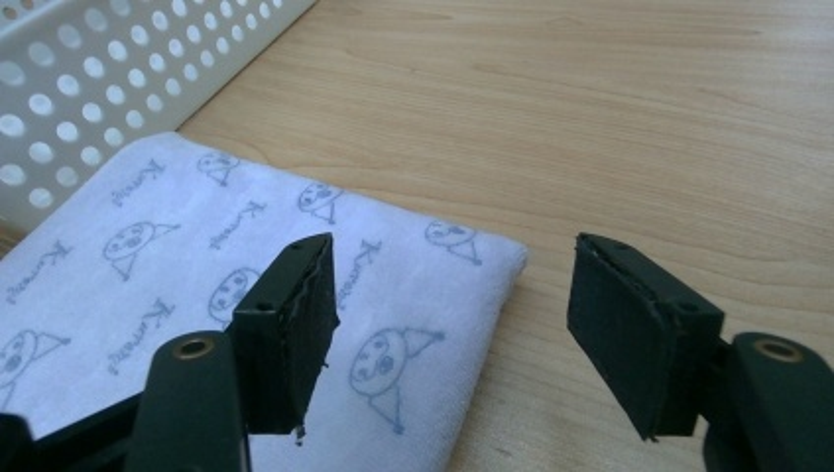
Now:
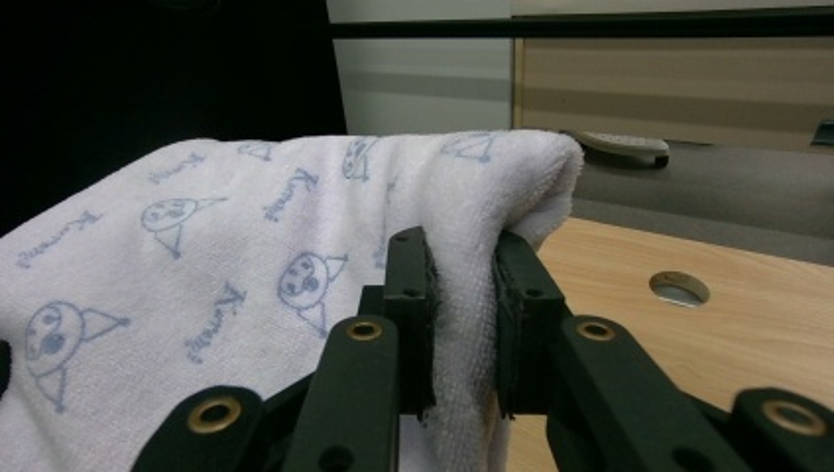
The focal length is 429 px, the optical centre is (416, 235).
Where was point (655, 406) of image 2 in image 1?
on the gripper
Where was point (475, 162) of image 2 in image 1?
moved
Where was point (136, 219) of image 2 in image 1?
moved
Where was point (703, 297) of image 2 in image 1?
out of view
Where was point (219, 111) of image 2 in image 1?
out of view
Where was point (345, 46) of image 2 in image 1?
out of view
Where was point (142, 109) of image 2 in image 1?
out of view
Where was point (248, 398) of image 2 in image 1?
on the gripper
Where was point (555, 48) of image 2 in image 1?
out of view
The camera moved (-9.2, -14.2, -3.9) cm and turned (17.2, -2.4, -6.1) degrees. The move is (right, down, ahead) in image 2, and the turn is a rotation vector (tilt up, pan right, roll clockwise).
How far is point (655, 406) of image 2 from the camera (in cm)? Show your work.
Same point in image 1: it moves with the camera, so can't triangulate
Depth by eye ~ 5.3 cm
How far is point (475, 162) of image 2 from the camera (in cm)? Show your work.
Same point in image 1: it moved, so can't triangulate
Depth by eye ~ 10.1 cm
